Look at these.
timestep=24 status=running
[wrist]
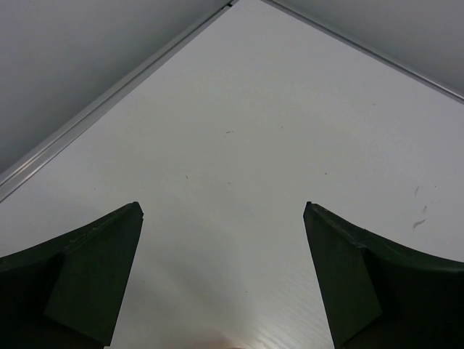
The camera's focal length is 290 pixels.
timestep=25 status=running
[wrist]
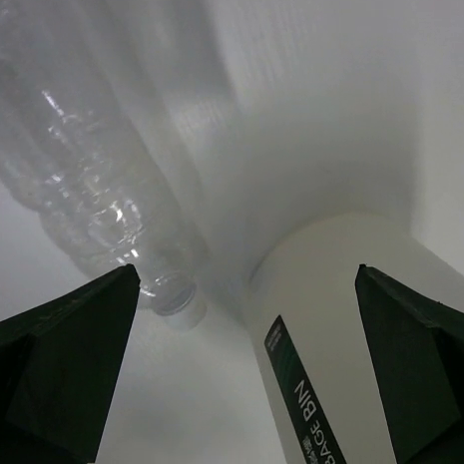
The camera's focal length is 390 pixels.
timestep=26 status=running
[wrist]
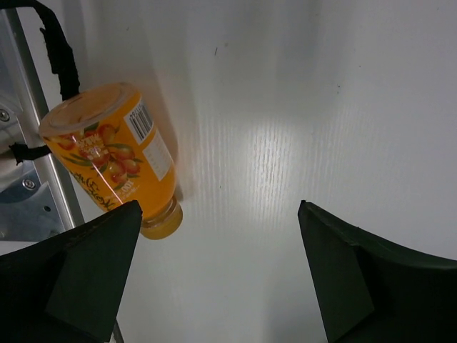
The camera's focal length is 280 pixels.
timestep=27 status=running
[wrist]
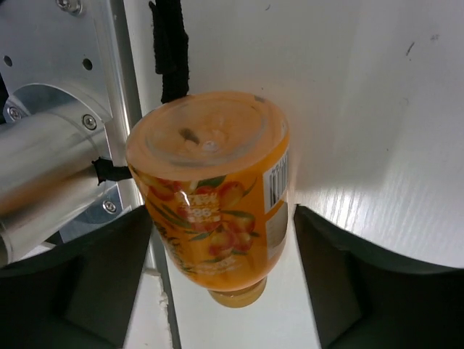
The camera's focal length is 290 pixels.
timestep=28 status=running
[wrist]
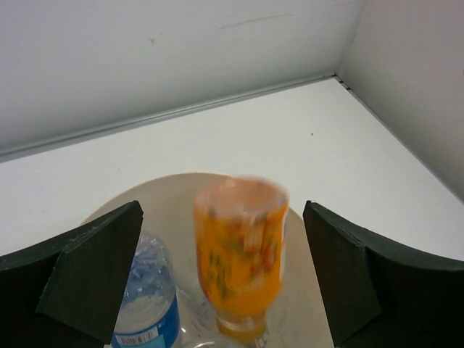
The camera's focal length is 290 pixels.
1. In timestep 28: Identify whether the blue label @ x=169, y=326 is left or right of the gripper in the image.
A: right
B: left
B
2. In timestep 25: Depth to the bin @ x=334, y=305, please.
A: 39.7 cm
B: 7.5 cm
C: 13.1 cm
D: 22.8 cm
D
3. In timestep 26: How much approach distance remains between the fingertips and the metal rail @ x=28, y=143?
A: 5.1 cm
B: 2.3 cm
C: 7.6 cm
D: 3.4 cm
C
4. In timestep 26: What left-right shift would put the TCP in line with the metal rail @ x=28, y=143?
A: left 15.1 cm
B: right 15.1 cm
A
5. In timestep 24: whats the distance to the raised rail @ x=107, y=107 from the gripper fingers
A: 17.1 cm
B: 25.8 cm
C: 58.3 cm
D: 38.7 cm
B
